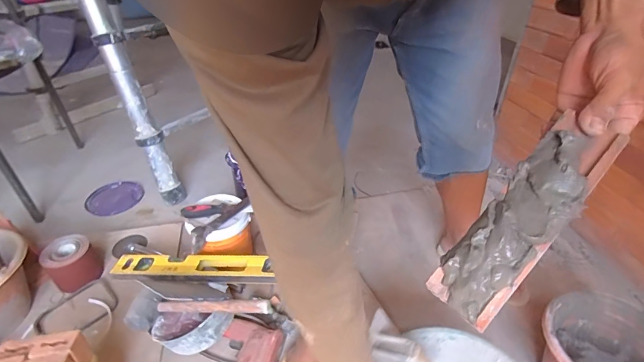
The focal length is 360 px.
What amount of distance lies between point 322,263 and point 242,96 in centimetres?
16.1

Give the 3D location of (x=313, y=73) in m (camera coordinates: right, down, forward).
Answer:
(-0.006, -0.072, 0.244)

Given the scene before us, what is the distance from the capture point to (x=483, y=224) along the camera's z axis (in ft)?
1.06

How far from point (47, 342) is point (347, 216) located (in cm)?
54.7

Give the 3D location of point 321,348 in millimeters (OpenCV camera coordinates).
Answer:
(0, 172, 374)

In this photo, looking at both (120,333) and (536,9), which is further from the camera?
(536,9)

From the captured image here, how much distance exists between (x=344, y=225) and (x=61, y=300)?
917mm

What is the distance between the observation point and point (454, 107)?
631mm

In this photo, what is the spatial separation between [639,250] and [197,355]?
3.570 ft

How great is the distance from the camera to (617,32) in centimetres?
34.9

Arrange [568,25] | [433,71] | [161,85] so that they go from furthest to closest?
[161,85] > [568,25] > [433,71]

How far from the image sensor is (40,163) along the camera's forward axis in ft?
4.76

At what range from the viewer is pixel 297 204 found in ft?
0.96

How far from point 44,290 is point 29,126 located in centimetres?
98.4

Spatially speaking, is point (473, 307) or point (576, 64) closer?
point (473, 307)

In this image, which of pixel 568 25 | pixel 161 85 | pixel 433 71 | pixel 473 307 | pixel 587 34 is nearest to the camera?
pixel 473 307

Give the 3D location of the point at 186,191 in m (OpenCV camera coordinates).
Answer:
(-0.477, 0.037, 1.271)

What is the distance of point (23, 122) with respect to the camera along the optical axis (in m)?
1.53

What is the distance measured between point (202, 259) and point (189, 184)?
0.50 metres

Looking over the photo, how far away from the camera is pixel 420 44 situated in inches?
21.55

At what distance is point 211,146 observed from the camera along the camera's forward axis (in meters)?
1.38

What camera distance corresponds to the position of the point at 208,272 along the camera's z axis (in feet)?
2.69
